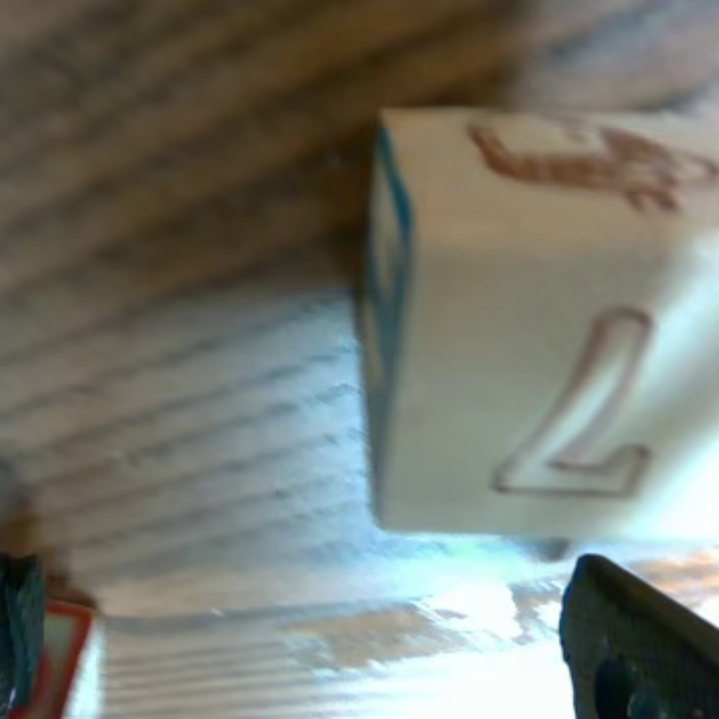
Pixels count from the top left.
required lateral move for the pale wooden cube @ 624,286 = Right
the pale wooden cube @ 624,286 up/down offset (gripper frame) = Up 5.8 cm
